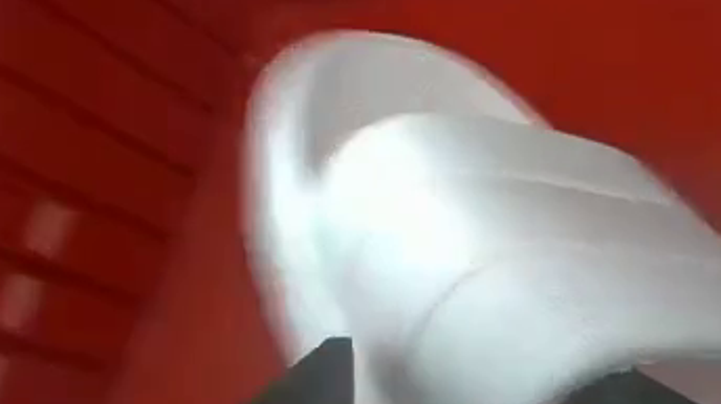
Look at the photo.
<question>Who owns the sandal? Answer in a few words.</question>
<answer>Can't tell from the photo.</answer>
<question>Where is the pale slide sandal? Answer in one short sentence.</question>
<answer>The pale slide sandal is in a red container.</answer>
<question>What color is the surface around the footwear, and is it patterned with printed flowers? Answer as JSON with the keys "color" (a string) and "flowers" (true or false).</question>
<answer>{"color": "red", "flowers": false}</answer>
